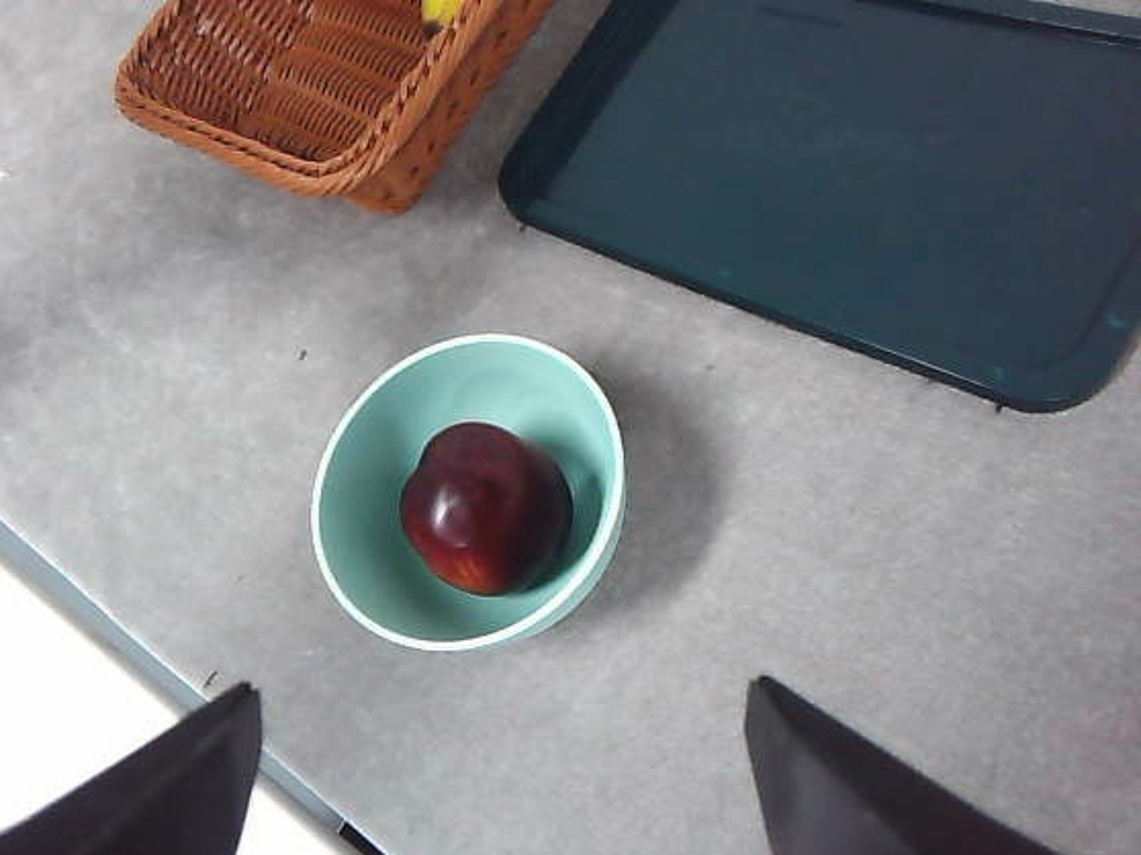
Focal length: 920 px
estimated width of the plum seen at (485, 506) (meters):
0.06
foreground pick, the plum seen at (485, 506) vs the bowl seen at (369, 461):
plum
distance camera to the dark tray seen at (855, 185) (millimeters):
370
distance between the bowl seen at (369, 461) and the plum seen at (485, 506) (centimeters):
7
